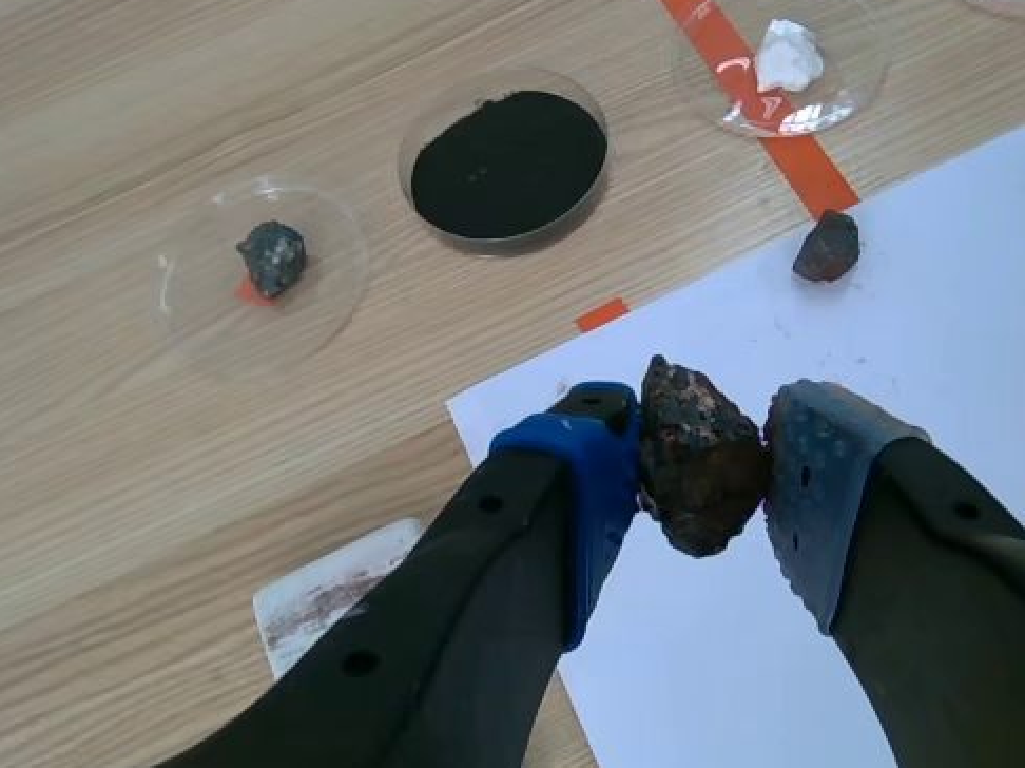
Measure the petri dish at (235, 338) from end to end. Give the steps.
Real size: about 9.0 cm
Edge pixels: (162, 326), (359, 228)
Size in the image = sqrt((359 - 162)^2 + (326 - 228)^2) = 220 px
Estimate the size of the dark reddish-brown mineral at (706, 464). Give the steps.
Real size: about 3.0 cm
Edge pixels: (706, 378), (706, 553)
Size in the image = 553 - 378 = 175 px
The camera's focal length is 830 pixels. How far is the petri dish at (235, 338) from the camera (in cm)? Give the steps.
Depth = focal length * real size / size in the image = 830 * 9.0 / 220 = 34.0 cm
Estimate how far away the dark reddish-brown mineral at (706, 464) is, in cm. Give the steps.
Depth = focal length * real size / size in the image = 830 * 3.0 / 175 = 14.2 cm
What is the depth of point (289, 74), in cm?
38.7
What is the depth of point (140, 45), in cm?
40.6
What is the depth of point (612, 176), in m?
0.344
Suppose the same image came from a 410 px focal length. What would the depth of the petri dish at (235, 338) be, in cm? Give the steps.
Depth = focal length * real size / size in the image = 410 * 9.0 / 220 = 16.8 cm
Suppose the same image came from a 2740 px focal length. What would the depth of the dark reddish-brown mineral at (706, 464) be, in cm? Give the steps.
Depth = focal length * real size / size in the image = 2740 * 3.0 / 175 = 47.0 cm
